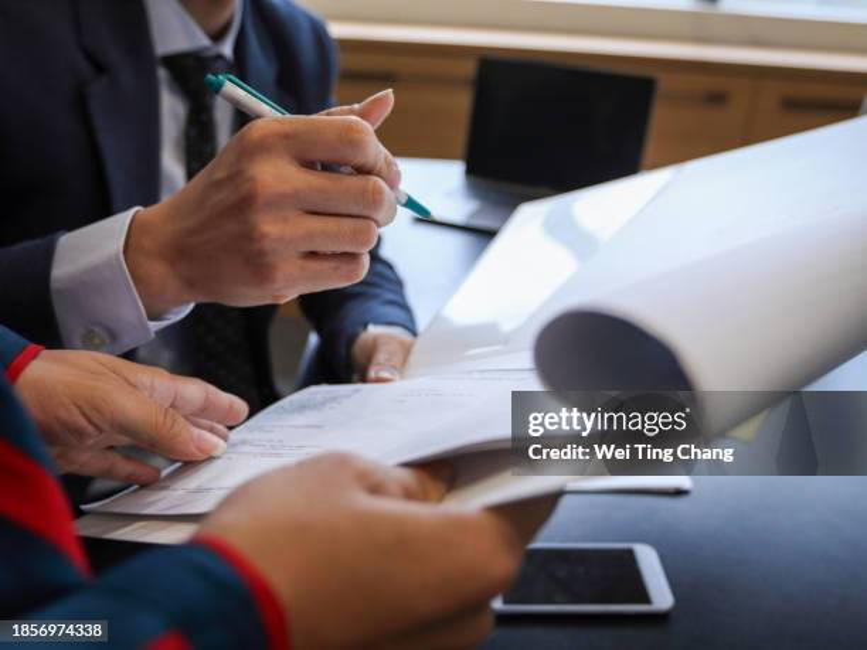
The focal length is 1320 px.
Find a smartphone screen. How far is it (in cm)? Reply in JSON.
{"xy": [578, 578], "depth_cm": 71.1}
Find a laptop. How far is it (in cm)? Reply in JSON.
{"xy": [544, 138], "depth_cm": 143.4}
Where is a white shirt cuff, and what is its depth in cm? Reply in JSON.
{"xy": [101, 291], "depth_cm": 82.4}
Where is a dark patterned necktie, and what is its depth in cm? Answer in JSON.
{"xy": [211, 319], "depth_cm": 109.5}
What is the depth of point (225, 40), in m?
1.113
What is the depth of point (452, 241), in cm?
123.9
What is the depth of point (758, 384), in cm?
60.4
